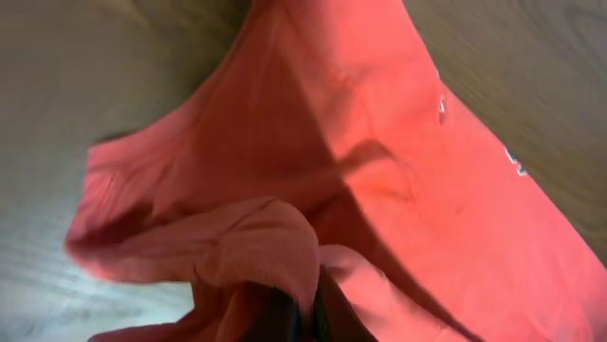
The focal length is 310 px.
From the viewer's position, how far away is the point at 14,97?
0.17 m

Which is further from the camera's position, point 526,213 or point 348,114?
point 526,213

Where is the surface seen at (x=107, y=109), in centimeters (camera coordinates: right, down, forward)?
(-12.5, -3.9, 19.3)

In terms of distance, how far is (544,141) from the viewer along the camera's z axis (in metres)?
0.37

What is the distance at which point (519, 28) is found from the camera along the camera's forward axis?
1.115ft

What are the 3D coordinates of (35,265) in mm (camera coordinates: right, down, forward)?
(-163, 57, 184)

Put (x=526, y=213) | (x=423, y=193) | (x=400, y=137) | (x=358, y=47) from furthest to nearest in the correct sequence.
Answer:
(x=526, y=213)
(x=423, y=193)
(x=400, y=137)
(x=358, y=47)

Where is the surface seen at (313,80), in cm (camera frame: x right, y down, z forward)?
(0.6, -6.9, 23.3)

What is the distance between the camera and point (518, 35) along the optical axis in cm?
34.0

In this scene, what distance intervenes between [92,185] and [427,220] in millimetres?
277

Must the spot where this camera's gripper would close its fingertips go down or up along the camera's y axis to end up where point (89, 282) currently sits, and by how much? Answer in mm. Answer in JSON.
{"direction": "down", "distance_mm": 37}

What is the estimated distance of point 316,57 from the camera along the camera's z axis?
0.757 ft

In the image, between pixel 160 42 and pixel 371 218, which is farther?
pixel 371 218

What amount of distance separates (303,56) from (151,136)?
0.396 ft

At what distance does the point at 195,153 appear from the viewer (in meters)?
0.21

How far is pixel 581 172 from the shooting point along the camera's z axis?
409 millimetres

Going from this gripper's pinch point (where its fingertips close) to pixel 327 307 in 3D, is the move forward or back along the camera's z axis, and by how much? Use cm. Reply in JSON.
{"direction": "back", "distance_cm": 2.9}

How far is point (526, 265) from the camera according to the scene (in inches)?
14.39

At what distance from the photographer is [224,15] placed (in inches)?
8.52

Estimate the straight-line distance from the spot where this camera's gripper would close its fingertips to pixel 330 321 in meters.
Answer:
0.04

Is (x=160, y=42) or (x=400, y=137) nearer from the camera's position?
(x=160, y=42)

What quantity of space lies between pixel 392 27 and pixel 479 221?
22.0cm

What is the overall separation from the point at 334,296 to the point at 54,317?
21.1 cm

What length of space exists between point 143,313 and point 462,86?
343 millimetres

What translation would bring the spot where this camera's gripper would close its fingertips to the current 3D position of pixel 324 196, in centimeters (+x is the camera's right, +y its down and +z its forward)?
(1.6, -1.4, 15.6)

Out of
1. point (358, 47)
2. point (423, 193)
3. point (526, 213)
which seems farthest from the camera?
point (526, 213)

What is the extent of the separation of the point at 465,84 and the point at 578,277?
0.32 m
